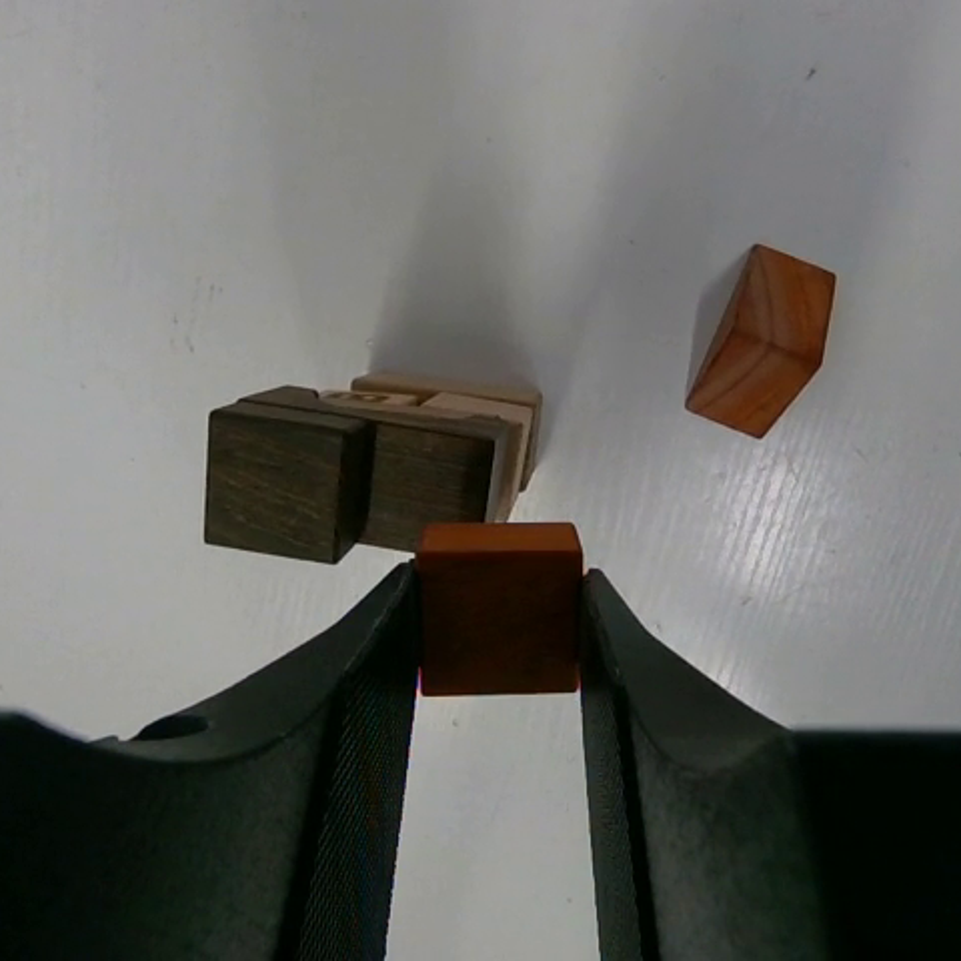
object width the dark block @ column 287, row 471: 33mm.
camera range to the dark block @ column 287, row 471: 164mm.
